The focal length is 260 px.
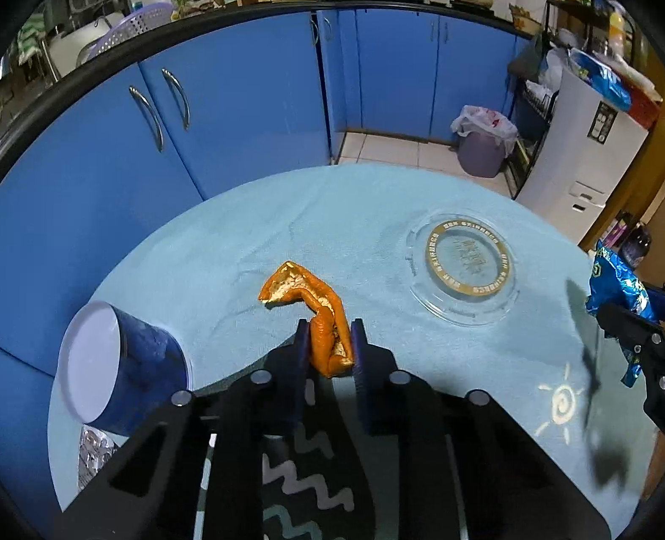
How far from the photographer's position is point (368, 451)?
10.1 centimetres

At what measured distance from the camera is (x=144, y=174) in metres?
0.272

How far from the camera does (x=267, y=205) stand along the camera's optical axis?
200 millimetres

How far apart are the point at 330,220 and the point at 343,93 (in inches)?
49.58

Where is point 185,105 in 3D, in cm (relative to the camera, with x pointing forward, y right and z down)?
(29.0, -22.2, -24.8)

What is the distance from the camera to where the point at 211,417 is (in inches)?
2.54

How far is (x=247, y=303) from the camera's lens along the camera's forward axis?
0.152 meters

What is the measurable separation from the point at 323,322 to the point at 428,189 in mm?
140

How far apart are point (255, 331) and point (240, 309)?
18 mm

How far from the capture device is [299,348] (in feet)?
0.317

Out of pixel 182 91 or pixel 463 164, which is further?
pixel 463 164

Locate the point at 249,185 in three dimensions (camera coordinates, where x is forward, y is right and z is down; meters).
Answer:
(0.219, -0.075, -0.077)

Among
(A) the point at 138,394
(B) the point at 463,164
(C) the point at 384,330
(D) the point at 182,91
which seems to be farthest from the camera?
(B) the point at 463,164

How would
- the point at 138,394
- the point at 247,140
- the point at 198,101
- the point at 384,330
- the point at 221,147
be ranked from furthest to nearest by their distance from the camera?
the point at 247,140
the point at 221,147
the point at 198,101
the point at 384,330
the point at 138,394

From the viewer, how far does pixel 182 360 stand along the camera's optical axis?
0.132m

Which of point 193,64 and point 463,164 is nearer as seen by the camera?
point 193,64

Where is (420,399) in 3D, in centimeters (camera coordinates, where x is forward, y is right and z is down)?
(6.7, 2.6, 3.8)

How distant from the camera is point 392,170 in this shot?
0.210 m

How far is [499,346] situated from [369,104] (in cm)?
138.5

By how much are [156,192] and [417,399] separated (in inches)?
15.50

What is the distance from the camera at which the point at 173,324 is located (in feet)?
0.485

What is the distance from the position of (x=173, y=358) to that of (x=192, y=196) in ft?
1.121

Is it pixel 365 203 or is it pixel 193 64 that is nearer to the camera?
pixel 365 203
